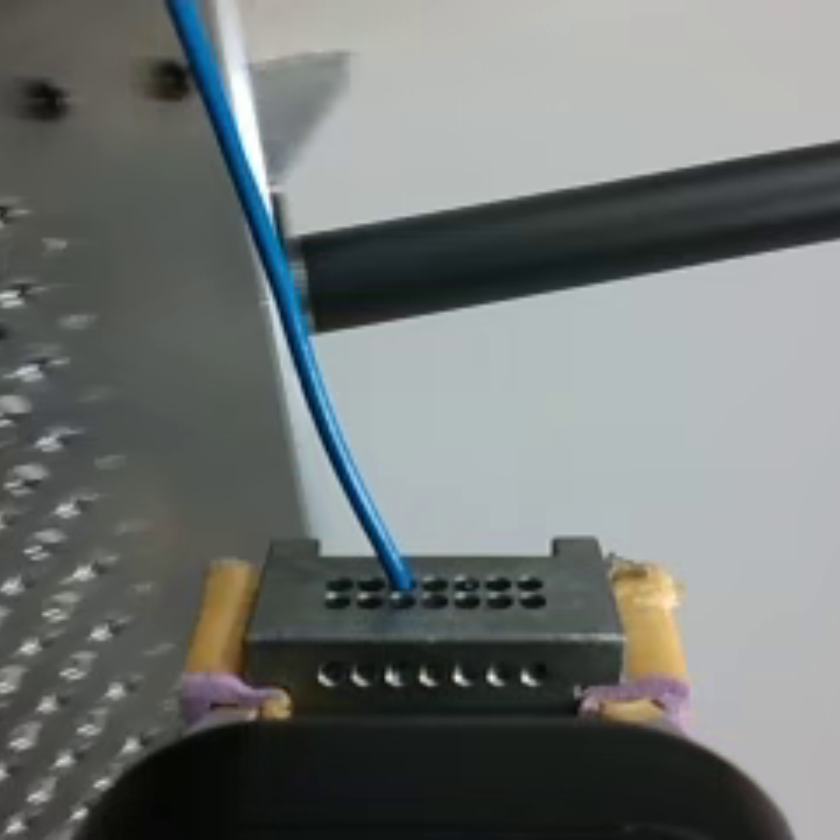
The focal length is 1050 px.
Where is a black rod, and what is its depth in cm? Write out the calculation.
Pixel: (397, 271)
Edge pixels: (727, 161), (743, 254)
Size in pixels = √((743 - 727)² + (254 - 161)²) = 94 px
Actual size ≈ 2.9 cm
Depth = focal length · actual size / size in pixels = 1050 · 2.9 / 94 = 32.4 cm
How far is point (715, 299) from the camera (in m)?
0.356
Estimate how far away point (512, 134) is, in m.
0.325
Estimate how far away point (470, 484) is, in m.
0.368
